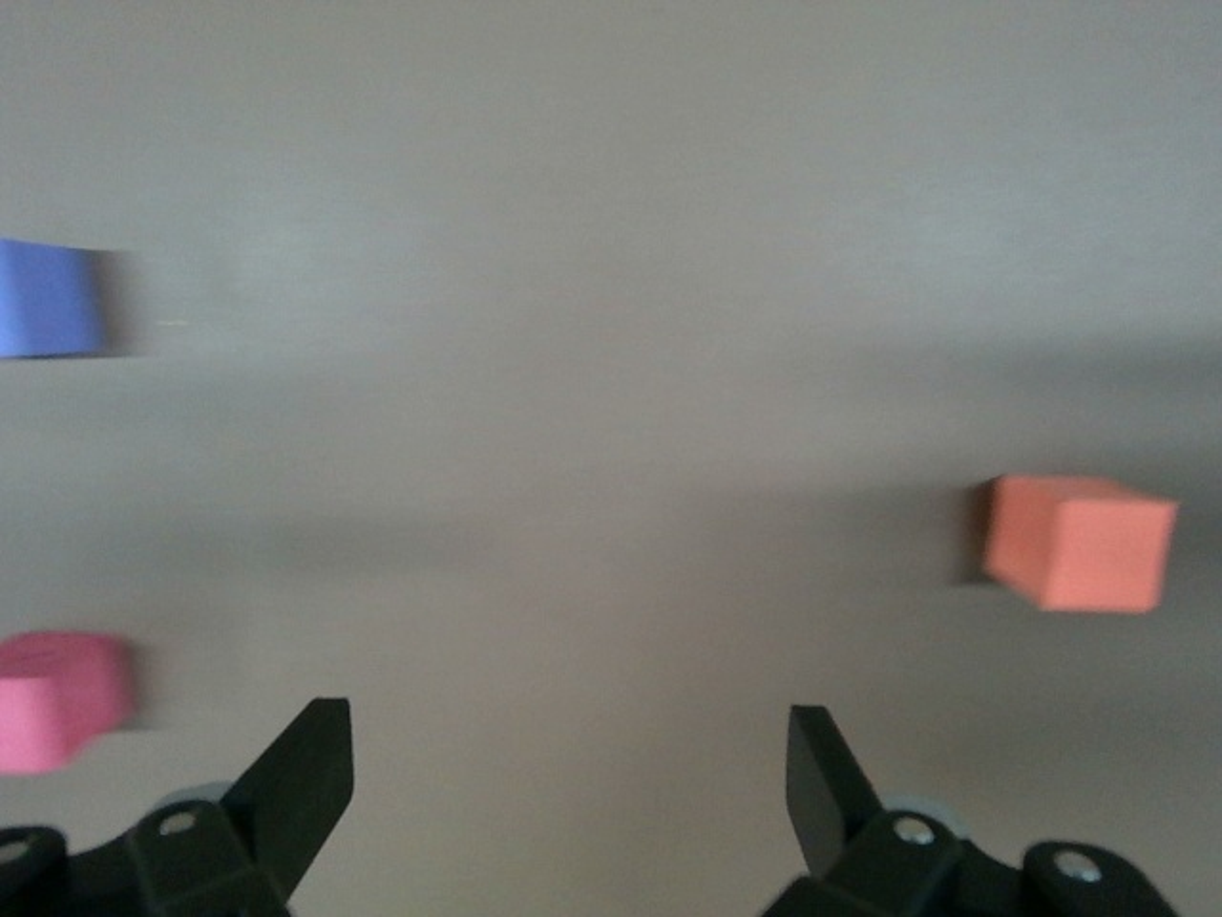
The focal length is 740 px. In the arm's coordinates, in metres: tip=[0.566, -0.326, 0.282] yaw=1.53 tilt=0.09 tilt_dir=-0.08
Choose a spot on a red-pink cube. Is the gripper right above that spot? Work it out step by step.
Red-pink cube: pixel (58, 698)
Where the gripper would land: (601, 488)
Error right in the picture ≈ -0.314 m
Error up in the picture ≈ -0.109 m
Picture right, in the arm's axes = (cos(yaw), sin(yaw)) = (cos(1.53), sin(1.53)) = (0.041, 0.999)
Picture up, in the arm's axes = (-sin(yaw), cos(yaw)) = (-0.999, 0.041)
Move = error right × picture right + error up × picture up = -0.314 × (0.041, 0.999) + (-0.109) × (-0.999, 0.041) = (0.096, -0.318) m
Goal = tip + move = (0.566, -0.326) + (0.096, -0.318) = (0.662, -0.644) m
Distance to move = √(0.096² + (-0.318)²) = 0.332 m
Lined up (within 0.02 m)? 0.332 ≥ 0.02, so no
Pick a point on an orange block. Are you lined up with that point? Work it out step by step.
Orange block: pixel (1079, 543)
Where the gripper would land: (601, 488)
Error right in the picture ≈ 0.253 m
Error up in the picture ≈ -0.022 m
Picture right, in the arm's axes = (cos(yaw), sin(yaw)) = (cos(1.53), sin(1.53)) = (0.041, 0.999)
Picture up, in the arm's axes = (-sin(yaw), cos(yaw)) = (-0.999, 0.041)
Move = error right × picture right + error up × picture up = 0.253 × (0.041, 0.999) + (-0.022) × (-0.999, 0.041) = (0.032, 0.252) m
Goal = tip + move = (0.566, -0.326) + (0.032, 0.252) = (0.598, -0.074) m
Distance to move = √(0.032² + 0.252²) = 0.254 m
Lined up (within 0.02 m)? 0.254 ≥ 0.02, so no
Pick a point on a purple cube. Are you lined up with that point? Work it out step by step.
Purple cube: pixel (46, 298)
Where the gripper would land: (601, 488)
Error right in the picture ≈ -0.293 m
Error up in the picture ≈ 0.115 m
Picture right, in the arm's axes = (cos(yaw), sin(yaw)) = (cos(1.53), sin(1.53)) = (0.041, 0.999)
Picture up, in the arm's axes = (-sin(yaw), cos(yaw)) = (-0.999, 0.041)
Move = error right × picture right + error up × picture up = -0.293 × (0.041, 0.999) + 0.115 × (-0.999, 0.041) = (-0.127, -0.288) m
Goal = tip + move = (0.566, -0.326) + (-0.127, -0.288) = (0.439, -0.614) m
Distance to move = √((-0.127)² + (-0.288)²) = 0.315 m
Lined up (within 0.02 m)? 0.315 ≥ 0.02, so no
